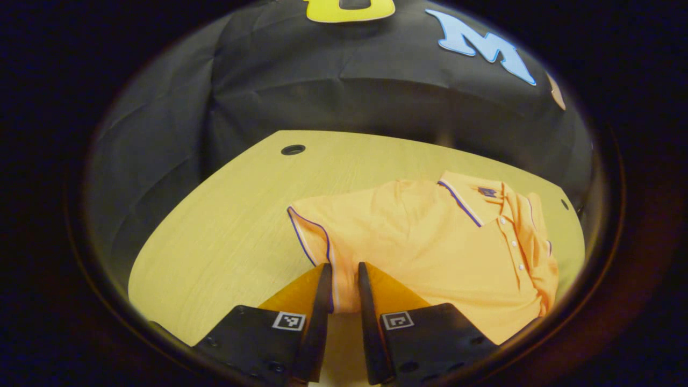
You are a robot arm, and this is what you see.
The 3D distance between the wooden table at pixel column 231, row 215 and the orange polo shirt at pixel column 430, row 242 comes to 10.1 inches.
The 3D distance between the spot at column 274, row 268 and the spot at column 406, row 266 comes to 5.0 inches.
The 3D distance between the spot at column 383, row 223 and the spot at column 457, row 282 comes to 4.5 inches.
The 3D distance between the spot at column 446, row 161 and the spot at column 314, row 208 comes to 12.6 inches.
The wooden table at pixel column 231, row 215 lies at roughly 8.1 inches from the camera.
From where the picture was taken, the orange polo shirt at pixel column 430, row 242 is about 6.5 inches away.
The camera depth at the spot at column 280, row 222 is 7.7 inches.
